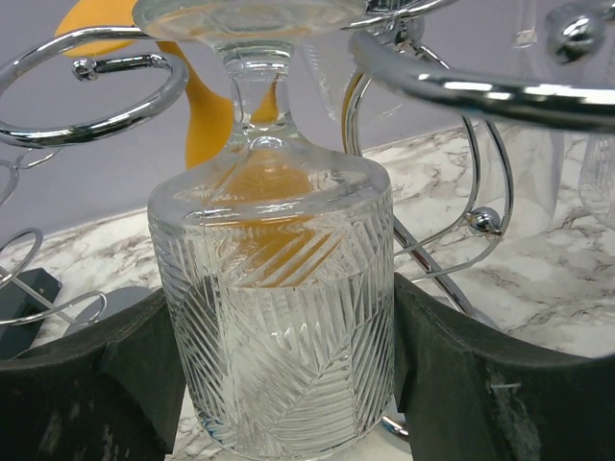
Question: Now find how far the spot at (283, 376) is from the spot at (356, 367). [centimeters] Number only.
Answer: 1.9

Question: Depth reading at the spot at (150, 376)? [centimeters] Number only.
Answer: 9.8

Question: 20 cm: is the spot at (356, 367) farther than that from the camera? Reply YES or NO.
Answer: NO

